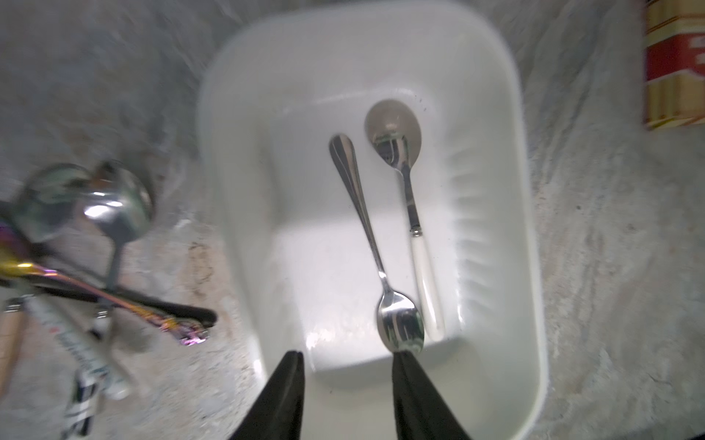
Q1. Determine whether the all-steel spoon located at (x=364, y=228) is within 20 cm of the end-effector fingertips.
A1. Yes

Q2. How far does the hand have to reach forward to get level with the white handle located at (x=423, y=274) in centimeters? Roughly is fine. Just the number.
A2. 9

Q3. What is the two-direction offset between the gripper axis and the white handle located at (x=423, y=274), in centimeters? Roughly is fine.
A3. right 6; down 3

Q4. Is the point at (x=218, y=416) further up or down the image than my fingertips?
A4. Down

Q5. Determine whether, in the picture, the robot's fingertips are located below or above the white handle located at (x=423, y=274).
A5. Below

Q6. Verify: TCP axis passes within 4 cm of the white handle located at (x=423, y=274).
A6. No

